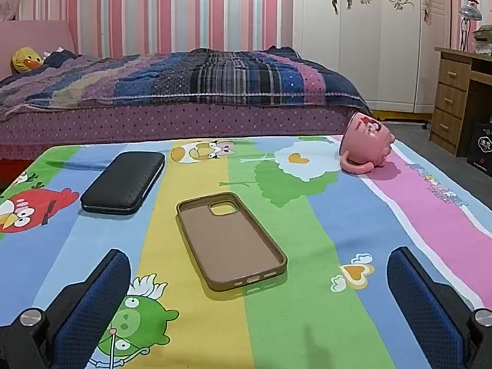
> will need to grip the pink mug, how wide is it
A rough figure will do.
The physical width of the pink mug comes out to 8 centimetres.
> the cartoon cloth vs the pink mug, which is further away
Comparing the cartoon cloth with the pink mug, the object at greater depth is the pink mug.
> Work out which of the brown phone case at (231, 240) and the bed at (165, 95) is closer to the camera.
In the comparison between the brown phone case at (231, 240) and the bed, the closer to the camera is the brown phone case.
